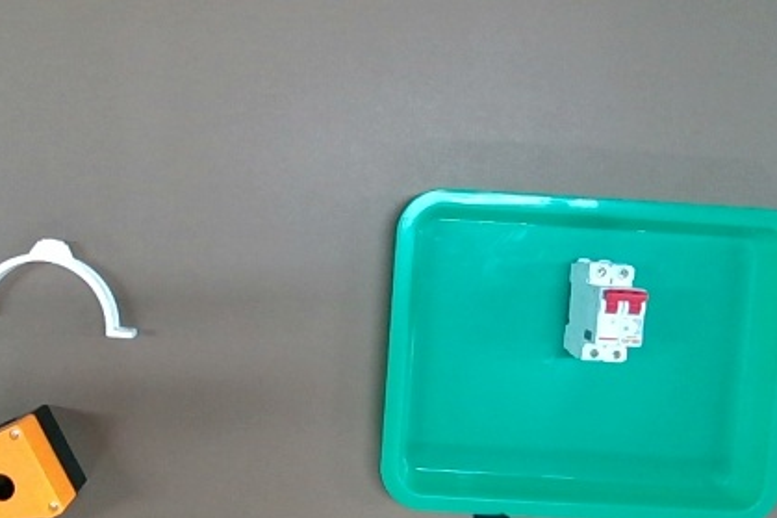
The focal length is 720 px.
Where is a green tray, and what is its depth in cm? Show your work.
Position in the image: (499, 424)
Edges: (584, 516), (603, 201)
Size in the image = √((603 - 584)² + (516 - 201)²) = 316 px
Physical size ≈ 26.2 cm
Depth = focal length × physical size / size in the image = 720 × 26.2 / 316 = 59.7 cm
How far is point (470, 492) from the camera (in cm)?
59.7
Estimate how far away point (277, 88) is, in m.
0.590
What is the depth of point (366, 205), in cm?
59.8
